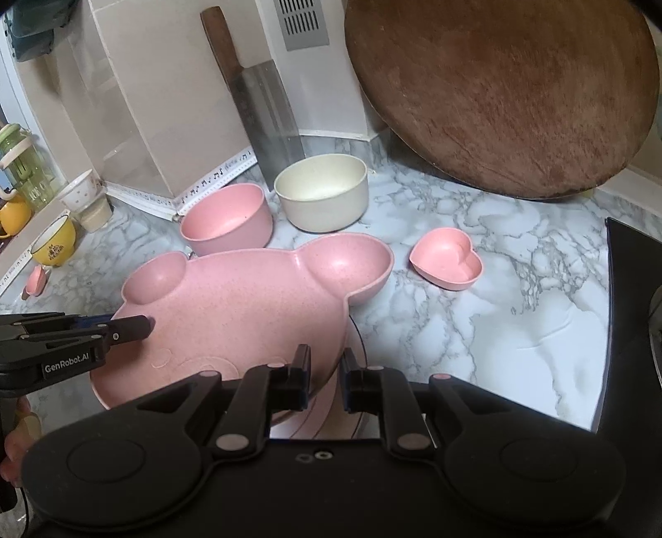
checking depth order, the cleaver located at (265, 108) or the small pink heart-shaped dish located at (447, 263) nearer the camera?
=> small pink heart-shaped dish
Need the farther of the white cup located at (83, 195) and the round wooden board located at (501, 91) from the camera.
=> white cup
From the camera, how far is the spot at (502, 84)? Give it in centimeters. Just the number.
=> 24.3
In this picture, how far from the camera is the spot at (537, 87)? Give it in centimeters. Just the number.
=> 21.9
